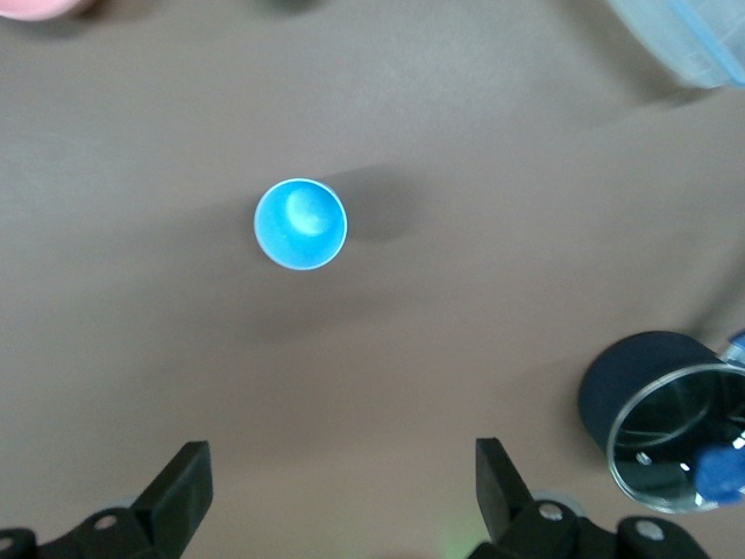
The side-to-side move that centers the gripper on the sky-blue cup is 59 mm left.
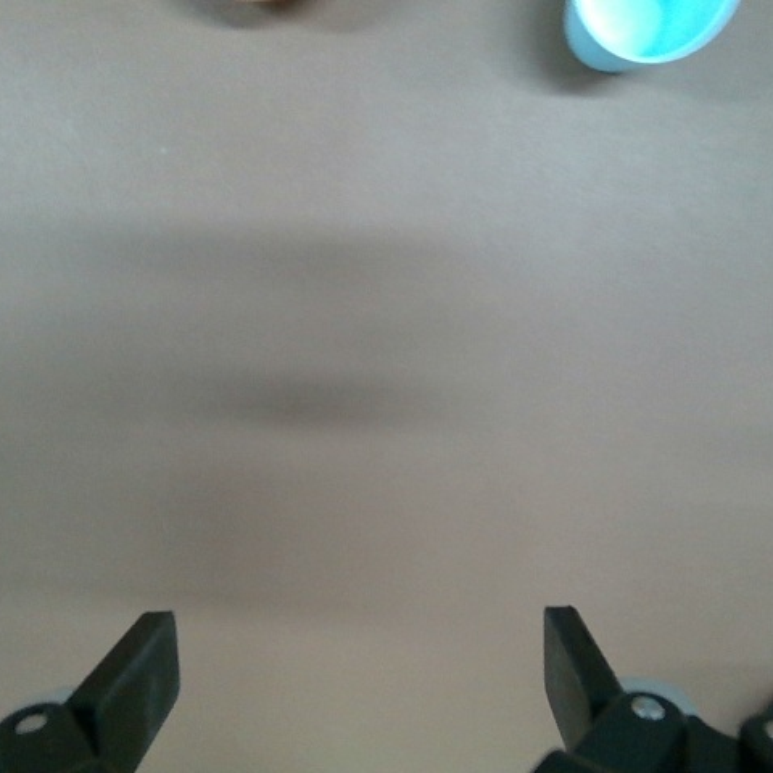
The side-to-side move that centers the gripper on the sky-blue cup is 132 mm right.
